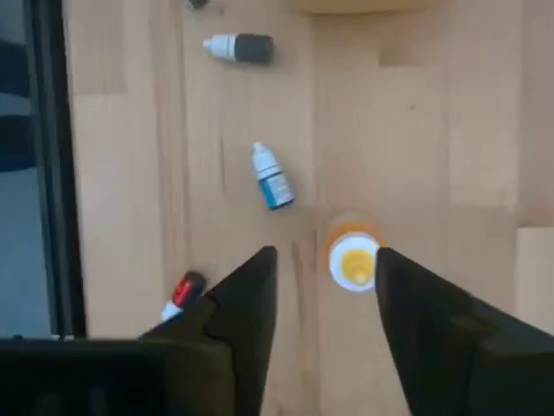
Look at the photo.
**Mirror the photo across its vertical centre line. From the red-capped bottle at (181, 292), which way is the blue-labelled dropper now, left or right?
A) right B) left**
B

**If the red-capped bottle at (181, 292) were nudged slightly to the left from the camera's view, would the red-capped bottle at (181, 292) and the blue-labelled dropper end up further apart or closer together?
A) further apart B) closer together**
A

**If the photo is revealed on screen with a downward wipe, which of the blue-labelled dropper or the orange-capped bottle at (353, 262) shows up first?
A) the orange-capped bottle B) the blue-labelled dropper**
B

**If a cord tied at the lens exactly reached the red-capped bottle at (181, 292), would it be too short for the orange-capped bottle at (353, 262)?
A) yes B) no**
B

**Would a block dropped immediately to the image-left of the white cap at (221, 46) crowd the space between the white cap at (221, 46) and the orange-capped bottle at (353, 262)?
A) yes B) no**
B

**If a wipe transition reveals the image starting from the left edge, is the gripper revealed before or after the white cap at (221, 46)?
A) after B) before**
A

